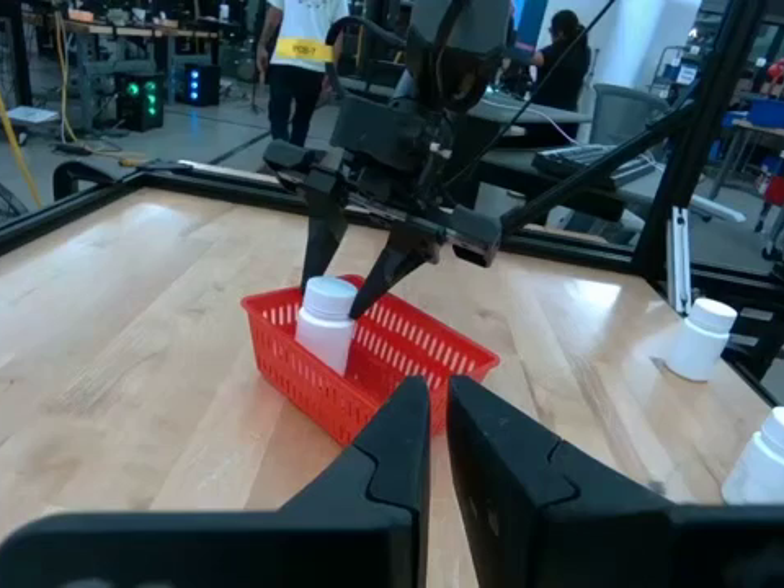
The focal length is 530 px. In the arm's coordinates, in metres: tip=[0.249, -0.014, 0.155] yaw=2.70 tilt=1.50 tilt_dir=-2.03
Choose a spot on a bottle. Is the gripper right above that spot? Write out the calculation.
Bottle: at (324, 324)
Where the gripper would land: below the image
Offset right in the image ≈ -0.033 m
Offset up in the image ≈ 0.232 m
Image right, in the arm's axes = (cos(yaw), sin(yaw)) = (cos(2.70), sin(2.70)) = (-0.904, 0.427)
Image up, in the arm's axes = (-sin(yaw), cos(yaw)) = (-0.427, -0.904)
Move = offset right × image right + offset up × image up = -0.033 × (-0.904, 0.427) + 0.232 × (-0.427, -0.904) = (-0.069, -0.224) m
Goal = tip + move = (0.249, -0.014) + (-0.069, -0.224) = (0.180, -0.238) m
Distance to move = √((-0.069)² + (-0.224)²) = 0.234 m
Lined up (within 0.02 m)? 0.234 ≥ 0.02, so no
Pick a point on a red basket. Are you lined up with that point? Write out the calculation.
Red basket: at (404, 345)
Where the gripper would land: below the image
Offset right in the image ≈ 0.028 m
Offset up in the image ≈ 0.270 m
Image right, in the arm's axes = (cos(yaw), sin(yaw)) = (cos(2.70), sin(2.70)) = (-0.904, 0.427)
Image up, in the arm's axes = (-sin(yaw), cos(yaw)) = (-0.427, -0.904)
Move = offset right × image right + offset up × image up = 0.028 × (-0.904, 0.427) + 0.270 × (-0.427, -0.904) = (-0.141, -0.232) m
Goal = tip + move = (0.249, -0.014) + (-0.141, -0.232) = (0.108, -0.246) m
Distance to move = √((-0.141)² + (-0.232)²) = 0.271 m
Lined up (within 0.02 m)? 0.271 ≥ 0.02, so no
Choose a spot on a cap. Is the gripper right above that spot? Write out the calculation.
Cap: at (332, 293)
Where the gripper would land: below the image
Offset right in the image ≈ -0.031 m
Offset up in the image ≈ 0.244 m
Image right, in the arm's axes = (cos(yaw), sin(yaw)) = (cos(2.70), sin(2.70)) = (-0.904, 0.427)
Image up, in the arm's axes = (-sin(yaw), cos(yaw)) = (-0.427, -0.904)
Move = offset right × image right + offset up × image up = -0.031 × (-0.904, 0.427) + 0.244 × (-0.427, -0.904) = (-0.076, -0.234) m
Goal = tip + move = (0.249, -0.014) + (-0.076, -0.234) = (0.173, -0.248) m
Distance to move = √((-0.076)² + (-0.234)²) = 0.246 m
Lined up (within 0.02 m)? 0.246 ≥ 0.02, so no
